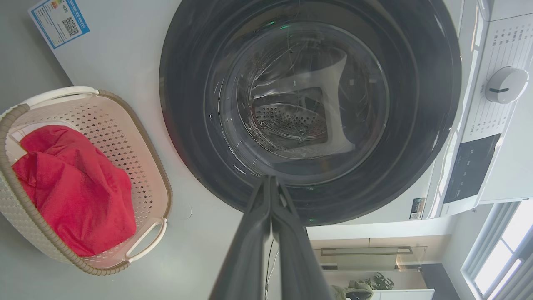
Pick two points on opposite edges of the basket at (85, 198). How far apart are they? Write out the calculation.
Actual span ~ 27.7 cm
Edges: (85, 86), (85, 271)
Span in pixels = 271 - 86 = 185 px
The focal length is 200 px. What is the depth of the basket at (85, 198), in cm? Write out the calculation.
Distance = focal length * actual span / span in pixels = 200 * 27.7 / 185 = 29.9 cm
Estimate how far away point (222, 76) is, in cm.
33.2
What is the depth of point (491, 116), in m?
0.289
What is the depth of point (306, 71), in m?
0.352
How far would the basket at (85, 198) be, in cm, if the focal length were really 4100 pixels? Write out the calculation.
Distance = focal length * actual span / span in pixels = 4100 * 27.7 / 185 = 613.9 cm
